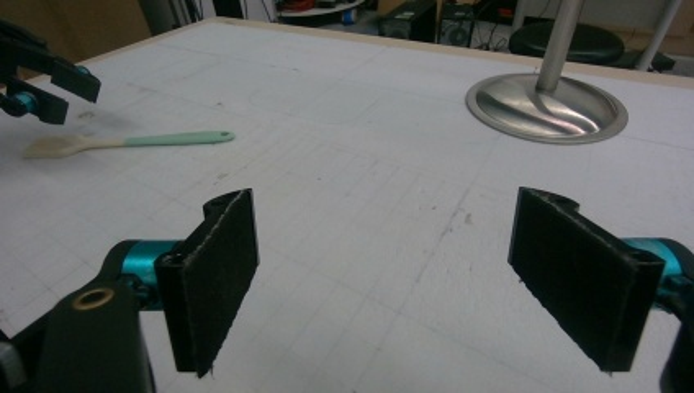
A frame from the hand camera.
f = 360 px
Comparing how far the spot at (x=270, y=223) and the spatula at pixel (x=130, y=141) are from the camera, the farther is the spatula at pixel (x=130, y=141).
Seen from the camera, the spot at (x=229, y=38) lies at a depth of 60.0 centimetres.
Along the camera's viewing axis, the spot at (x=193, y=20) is 131.4 centimetres out.
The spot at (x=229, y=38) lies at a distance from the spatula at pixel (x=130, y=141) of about 32.7 centimetres.
